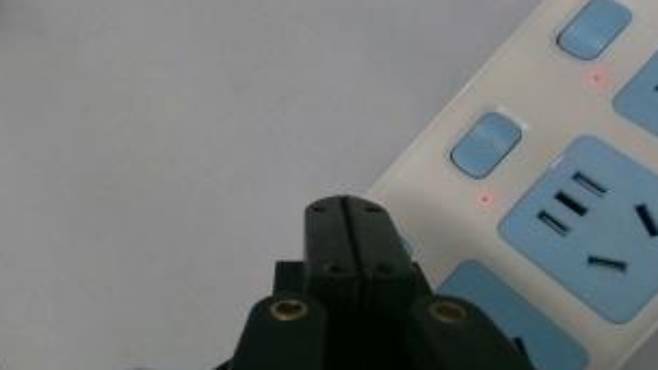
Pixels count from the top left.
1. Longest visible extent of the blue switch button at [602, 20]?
1.8 centimeters, roughly.
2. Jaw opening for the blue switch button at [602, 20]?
Around 1.1 centimeters across.
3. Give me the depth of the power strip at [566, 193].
Around 11.2 centimeters.
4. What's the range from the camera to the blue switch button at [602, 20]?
Around 12.1 centimeters.
